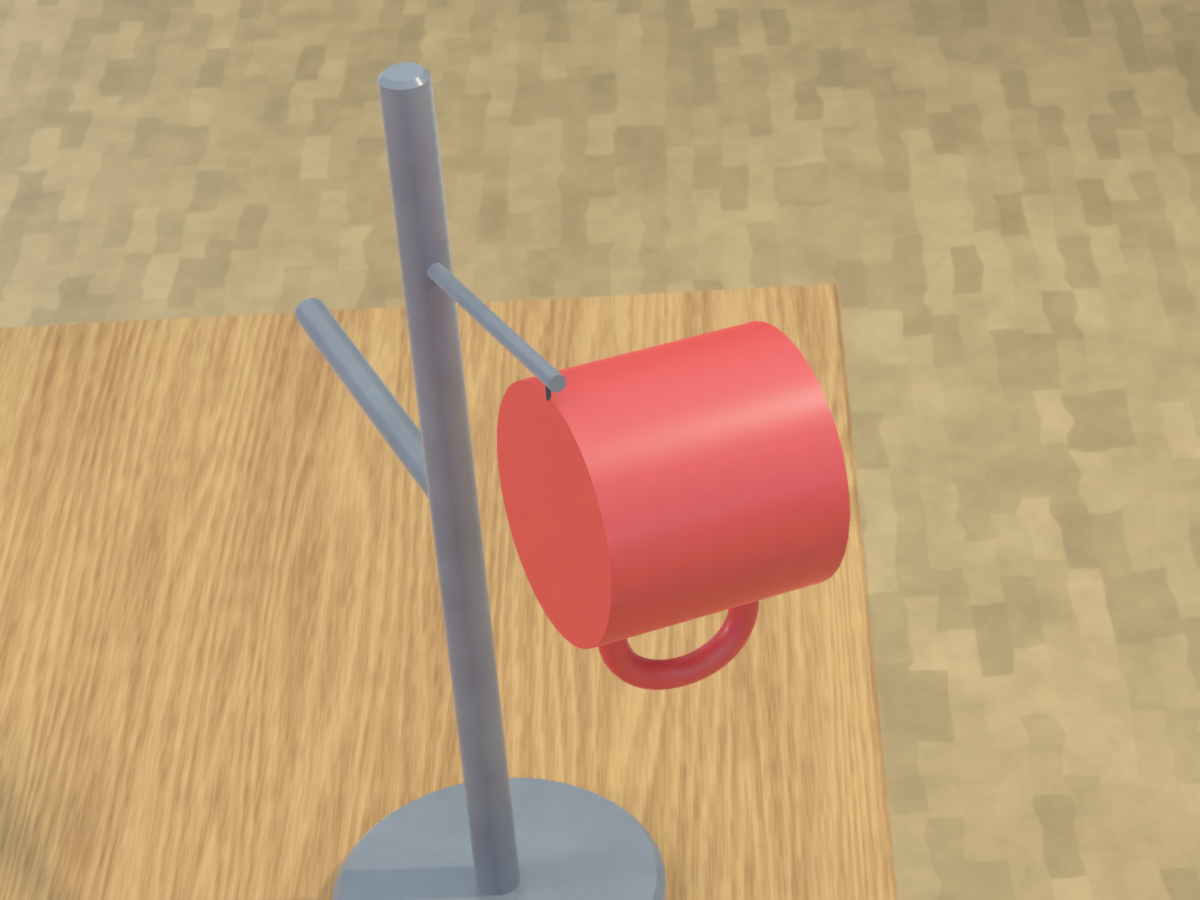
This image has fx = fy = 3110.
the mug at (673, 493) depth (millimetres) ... 935
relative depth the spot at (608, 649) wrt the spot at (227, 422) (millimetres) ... -471
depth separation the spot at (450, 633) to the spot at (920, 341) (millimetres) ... 1771
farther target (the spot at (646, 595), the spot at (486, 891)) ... spot at (486, 891)
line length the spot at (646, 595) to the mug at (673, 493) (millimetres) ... 33
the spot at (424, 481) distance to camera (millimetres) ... 1078
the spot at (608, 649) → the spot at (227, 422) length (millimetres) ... 510
